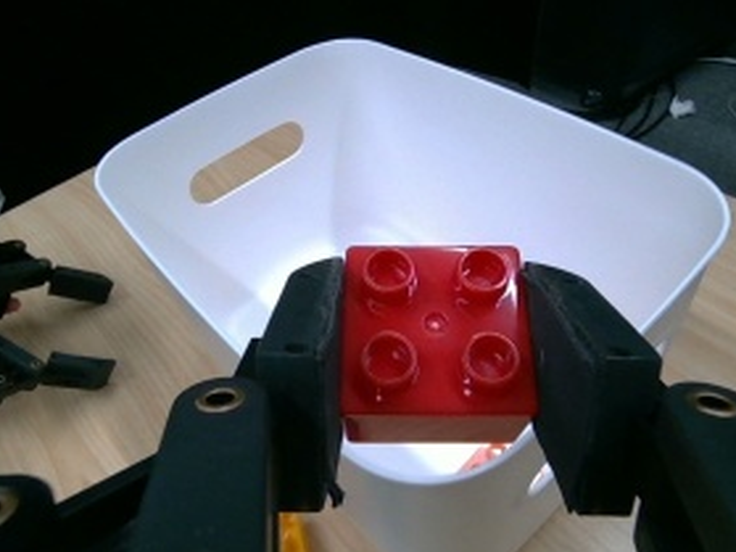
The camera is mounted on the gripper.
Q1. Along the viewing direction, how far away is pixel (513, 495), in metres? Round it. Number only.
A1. 0.19

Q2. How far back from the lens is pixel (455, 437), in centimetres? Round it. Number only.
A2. 11

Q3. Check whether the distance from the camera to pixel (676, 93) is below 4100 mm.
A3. yes

